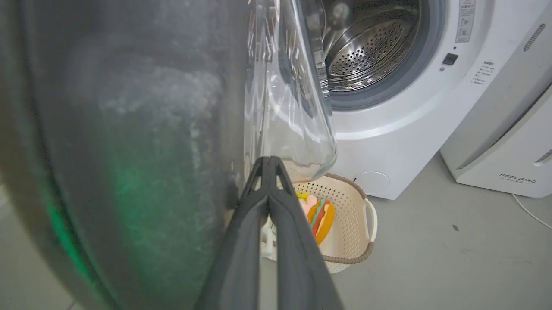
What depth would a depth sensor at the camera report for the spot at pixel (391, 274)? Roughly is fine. about 55 cm
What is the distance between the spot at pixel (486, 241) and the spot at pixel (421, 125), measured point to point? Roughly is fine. about 51 cm
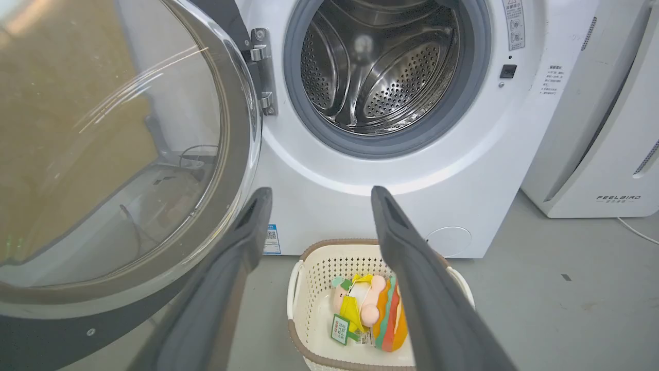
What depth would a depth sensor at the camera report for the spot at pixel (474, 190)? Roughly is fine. about 52 cm
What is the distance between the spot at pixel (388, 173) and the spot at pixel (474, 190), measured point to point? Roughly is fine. about 18 cm
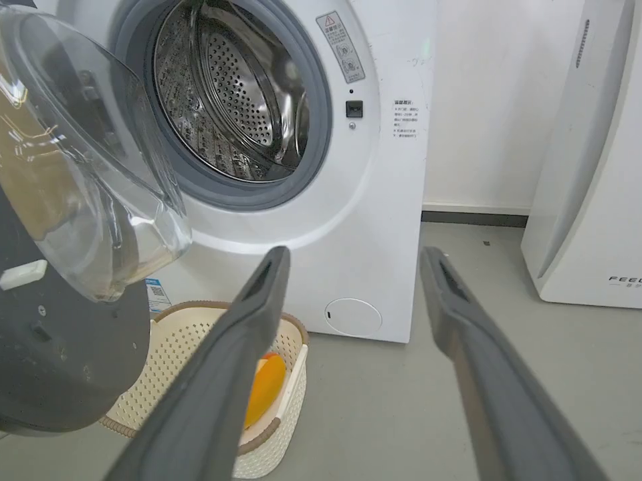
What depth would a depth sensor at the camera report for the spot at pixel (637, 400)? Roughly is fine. about 52 cm
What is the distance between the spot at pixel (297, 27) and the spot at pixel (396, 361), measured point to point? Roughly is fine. about 60 cm
